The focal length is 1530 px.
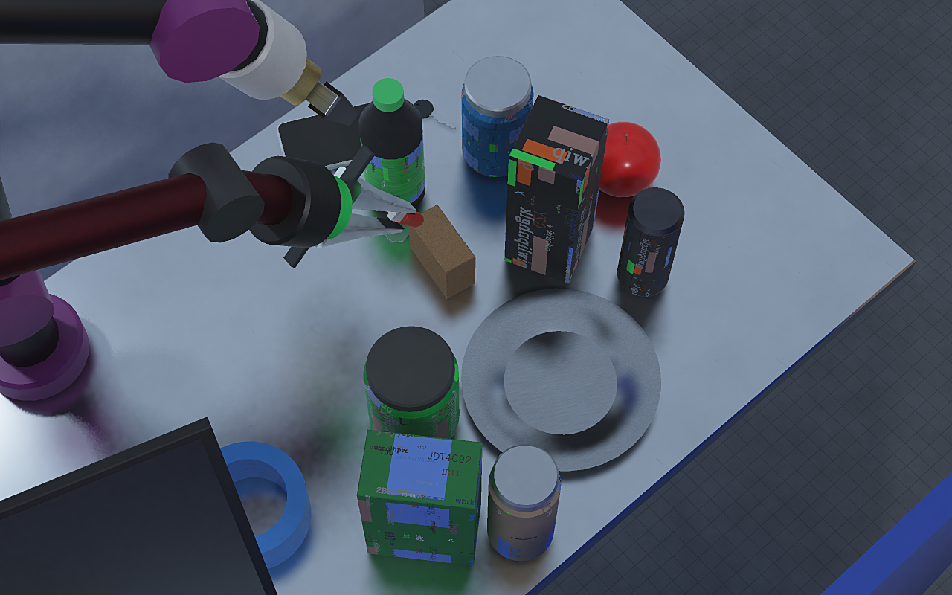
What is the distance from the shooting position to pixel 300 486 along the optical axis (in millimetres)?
1411

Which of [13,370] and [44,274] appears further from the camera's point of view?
[44,274]

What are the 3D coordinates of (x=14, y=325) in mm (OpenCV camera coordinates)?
(-416, 25, 1380)

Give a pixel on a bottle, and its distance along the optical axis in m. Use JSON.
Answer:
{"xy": [393, 143], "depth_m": 1.483}

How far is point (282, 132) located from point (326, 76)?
53.4 cm

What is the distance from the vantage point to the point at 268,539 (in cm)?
138.8

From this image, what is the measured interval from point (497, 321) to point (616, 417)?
0.152m

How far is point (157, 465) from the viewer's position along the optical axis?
98.1 centimetres

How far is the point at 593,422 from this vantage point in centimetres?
148.8

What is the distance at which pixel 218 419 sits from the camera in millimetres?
1493

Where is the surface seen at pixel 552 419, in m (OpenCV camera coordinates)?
(0.074, 0.119, 1.490)

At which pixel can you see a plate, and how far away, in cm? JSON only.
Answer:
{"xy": [561, 377], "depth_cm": 151.0}

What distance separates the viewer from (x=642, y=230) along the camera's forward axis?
144.1 cm

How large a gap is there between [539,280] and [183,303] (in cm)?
36.2

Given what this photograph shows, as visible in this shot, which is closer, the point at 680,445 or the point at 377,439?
the point at 377,439

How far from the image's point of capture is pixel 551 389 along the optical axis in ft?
4.935

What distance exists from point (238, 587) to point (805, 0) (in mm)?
1959

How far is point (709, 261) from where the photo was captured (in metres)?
1.575

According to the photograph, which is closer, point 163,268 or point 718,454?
point 163,268
